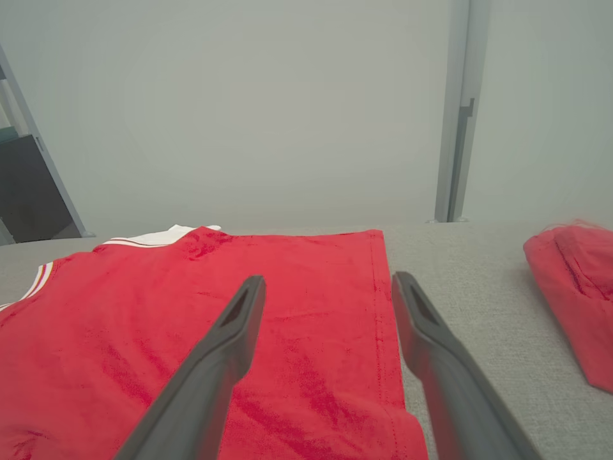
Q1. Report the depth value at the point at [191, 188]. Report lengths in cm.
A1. 80.5 cm

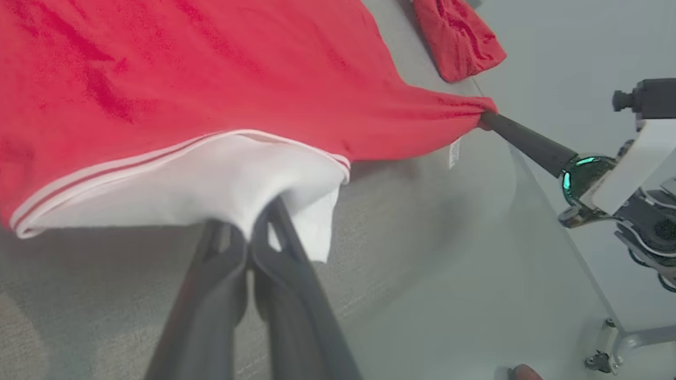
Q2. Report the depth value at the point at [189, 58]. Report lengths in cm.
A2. 26.8 cm

